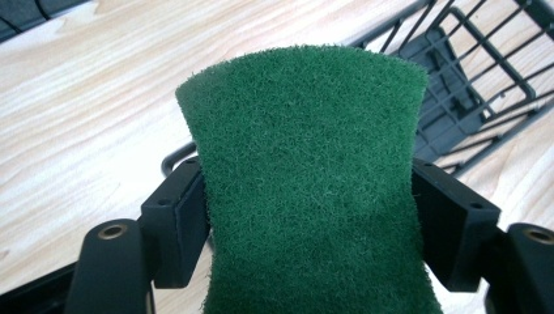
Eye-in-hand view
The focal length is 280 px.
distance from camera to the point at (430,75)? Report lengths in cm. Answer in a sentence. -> Looking through the camera, the point at (430,75) is about 22.9 cm away.
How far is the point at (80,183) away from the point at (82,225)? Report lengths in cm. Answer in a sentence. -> distance from the point at (80,183) to the point at (82,225) is roughly 3.5 cm
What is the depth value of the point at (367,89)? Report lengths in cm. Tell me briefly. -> The point at (367,89) sits 6.6 cm from the camera.
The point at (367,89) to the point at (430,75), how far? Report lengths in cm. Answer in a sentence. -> The distance from the point at (367,89) to the point at (430,75) is 20.0 cm.
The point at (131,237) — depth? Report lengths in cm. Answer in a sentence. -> From where the picture was taken, the point at (131,237) is about 6.4 cm away.
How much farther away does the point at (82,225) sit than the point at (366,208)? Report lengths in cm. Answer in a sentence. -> The extra depth of the point at (82,225) over the point at (366,208) is 16.1 cm.
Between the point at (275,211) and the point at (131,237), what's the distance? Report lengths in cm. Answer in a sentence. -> The estimated distance from the point at (131,237) to the point at (275,211) is 3.3 cm.
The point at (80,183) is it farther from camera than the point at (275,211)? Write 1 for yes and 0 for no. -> 1
